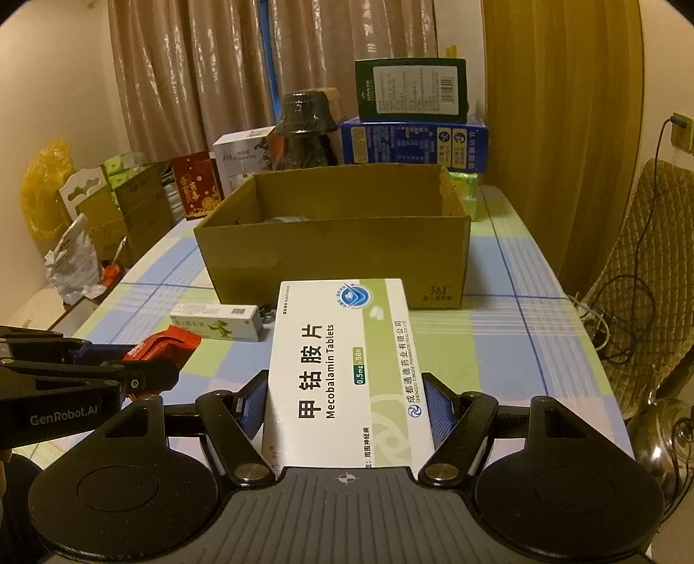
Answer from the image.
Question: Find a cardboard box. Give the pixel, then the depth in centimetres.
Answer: (x=338, y=256), 37 cm

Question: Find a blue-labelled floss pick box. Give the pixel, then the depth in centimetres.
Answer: No blue-labelled floss pick box in this image

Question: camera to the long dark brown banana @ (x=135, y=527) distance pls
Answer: Not in view

